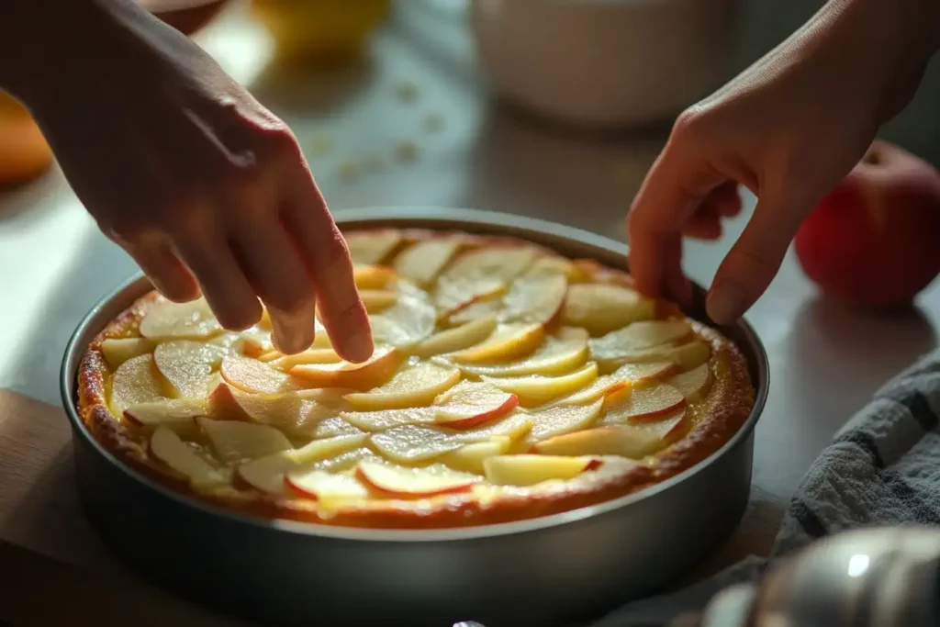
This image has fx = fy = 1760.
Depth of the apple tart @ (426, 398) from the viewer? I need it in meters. It's about 0.676m away.
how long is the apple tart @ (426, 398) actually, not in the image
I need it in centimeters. 25.5cm end to end.
